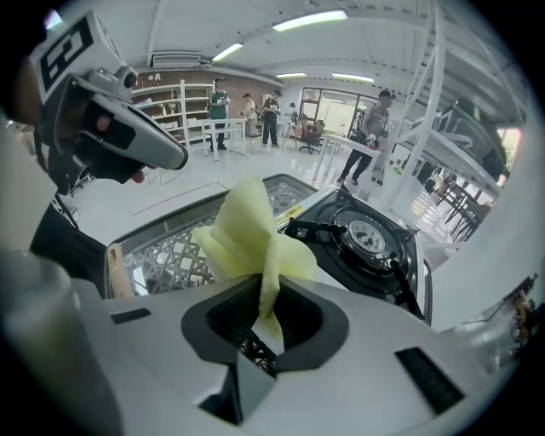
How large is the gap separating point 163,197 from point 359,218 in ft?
6.20

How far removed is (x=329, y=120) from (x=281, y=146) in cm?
234.8

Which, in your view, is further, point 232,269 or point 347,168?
point 347,168

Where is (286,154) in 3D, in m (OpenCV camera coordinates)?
(0.416, -1.496, 3.085)

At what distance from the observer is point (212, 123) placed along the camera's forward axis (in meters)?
1.97

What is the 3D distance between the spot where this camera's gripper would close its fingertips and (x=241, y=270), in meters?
0.03

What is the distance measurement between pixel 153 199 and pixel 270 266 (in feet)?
6.28

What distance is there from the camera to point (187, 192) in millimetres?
1467

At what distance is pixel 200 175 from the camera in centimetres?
183.7

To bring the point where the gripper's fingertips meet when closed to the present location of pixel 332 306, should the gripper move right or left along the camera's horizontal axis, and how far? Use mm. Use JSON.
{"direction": "right", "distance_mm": 39}

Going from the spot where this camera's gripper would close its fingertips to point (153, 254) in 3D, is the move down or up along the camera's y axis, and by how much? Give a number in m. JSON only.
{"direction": "down", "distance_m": 0.032}

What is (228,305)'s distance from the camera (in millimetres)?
61

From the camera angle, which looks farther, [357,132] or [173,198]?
[357,132]

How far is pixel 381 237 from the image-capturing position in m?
0.18

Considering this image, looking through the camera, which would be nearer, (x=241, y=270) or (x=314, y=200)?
(x=241, y=270)

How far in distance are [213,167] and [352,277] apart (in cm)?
244.9

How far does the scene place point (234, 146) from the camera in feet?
10.16

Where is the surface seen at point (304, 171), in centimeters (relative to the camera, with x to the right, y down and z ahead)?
(65.7, -80.2, 235.5)

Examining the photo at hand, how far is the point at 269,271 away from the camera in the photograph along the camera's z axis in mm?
94

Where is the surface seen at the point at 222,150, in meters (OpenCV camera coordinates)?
(-1.192, -1.581, 2.926)

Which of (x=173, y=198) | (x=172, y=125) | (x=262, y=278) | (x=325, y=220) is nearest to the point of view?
(x=262, y=278)

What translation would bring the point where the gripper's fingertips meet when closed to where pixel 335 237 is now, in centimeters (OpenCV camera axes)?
(10.3, -1.8, 6.9)

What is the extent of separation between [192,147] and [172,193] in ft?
8.06

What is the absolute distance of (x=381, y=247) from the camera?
0.16 meters

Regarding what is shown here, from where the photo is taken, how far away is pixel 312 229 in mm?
166

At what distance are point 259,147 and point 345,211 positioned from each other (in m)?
3.63

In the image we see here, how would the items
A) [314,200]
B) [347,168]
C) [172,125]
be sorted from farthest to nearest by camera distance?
[172,125] → [347,168] → [314,200]
